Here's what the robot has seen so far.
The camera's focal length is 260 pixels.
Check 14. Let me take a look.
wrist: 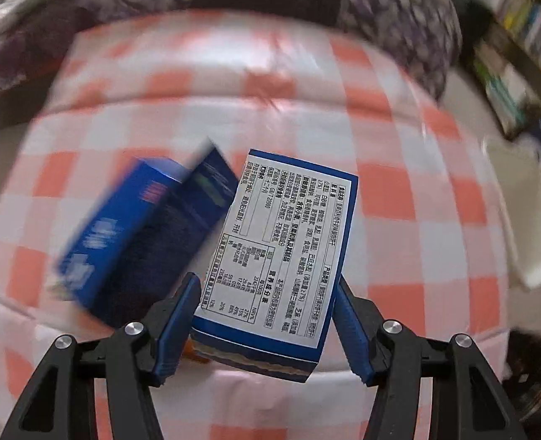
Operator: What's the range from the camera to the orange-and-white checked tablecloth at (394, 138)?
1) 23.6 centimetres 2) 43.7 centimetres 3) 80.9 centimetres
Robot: 1
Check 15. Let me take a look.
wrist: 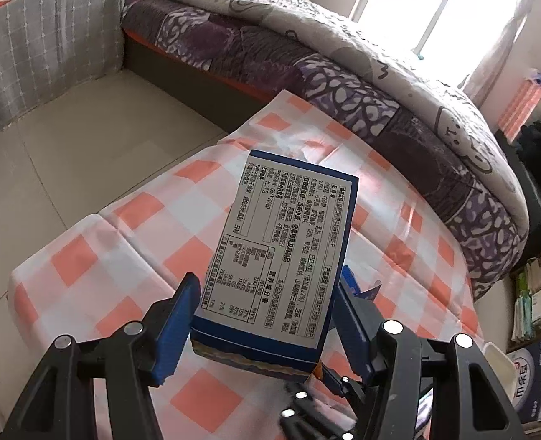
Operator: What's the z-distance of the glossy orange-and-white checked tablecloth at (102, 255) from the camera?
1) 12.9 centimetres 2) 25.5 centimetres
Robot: 2
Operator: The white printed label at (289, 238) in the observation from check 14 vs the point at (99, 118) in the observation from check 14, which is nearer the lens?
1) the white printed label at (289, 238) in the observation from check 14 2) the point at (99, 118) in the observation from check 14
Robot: 1
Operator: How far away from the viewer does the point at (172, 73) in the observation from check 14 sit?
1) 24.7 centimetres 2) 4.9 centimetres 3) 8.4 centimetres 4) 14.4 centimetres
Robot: 1
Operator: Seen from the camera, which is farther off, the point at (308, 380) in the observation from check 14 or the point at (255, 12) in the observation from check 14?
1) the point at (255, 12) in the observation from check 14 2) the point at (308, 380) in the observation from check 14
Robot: 1
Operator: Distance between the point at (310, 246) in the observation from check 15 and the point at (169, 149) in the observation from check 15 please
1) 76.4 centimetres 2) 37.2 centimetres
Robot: 1
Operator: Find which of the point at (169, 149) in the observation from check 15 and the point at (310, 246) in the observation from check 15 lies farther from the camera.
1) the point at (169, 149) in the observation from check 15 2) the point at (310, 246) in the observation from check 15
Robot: 1
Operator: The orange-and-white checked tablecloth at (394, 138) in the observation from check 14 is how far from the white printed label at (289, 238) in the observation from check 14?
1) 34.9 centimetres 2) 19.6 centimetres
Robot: 2
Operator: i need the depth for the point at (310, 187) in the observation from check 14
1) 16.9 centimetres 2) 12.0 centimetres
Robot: 2
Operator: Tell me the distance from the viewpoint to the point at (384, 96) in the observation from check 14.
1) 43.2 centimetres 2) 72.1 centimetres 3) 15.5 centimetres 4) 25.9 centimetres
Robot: 4
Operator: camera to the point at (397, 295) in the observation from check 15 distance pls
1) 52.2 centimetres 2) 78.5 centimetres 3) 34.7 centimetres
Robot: 3
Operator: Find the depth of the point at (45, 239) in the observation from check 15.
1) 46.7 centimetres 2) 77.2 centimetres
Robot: 1
